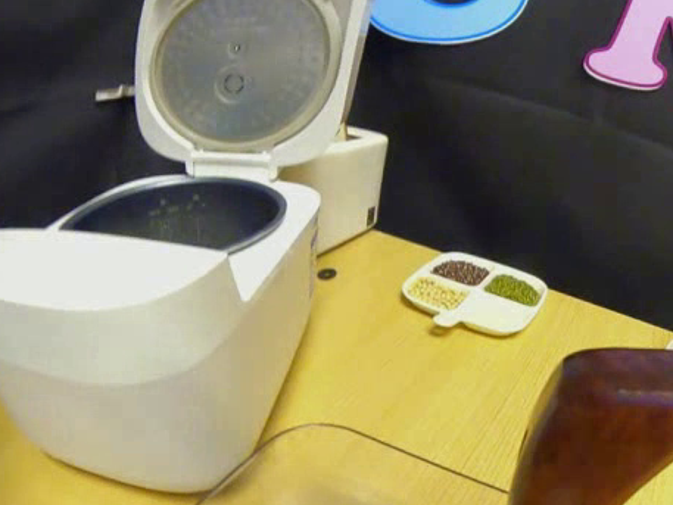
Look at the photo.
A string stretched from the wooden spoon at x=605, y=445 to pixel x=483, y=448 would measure 31.2 cm.
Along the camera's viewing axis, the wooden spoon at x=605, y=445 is 6.7 cm out.
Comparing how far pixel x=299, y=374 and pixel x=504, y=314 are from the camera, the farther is pixel x=504, y=314.
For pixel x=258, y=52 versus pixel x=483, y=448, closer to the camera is pixel x=483, y=448.
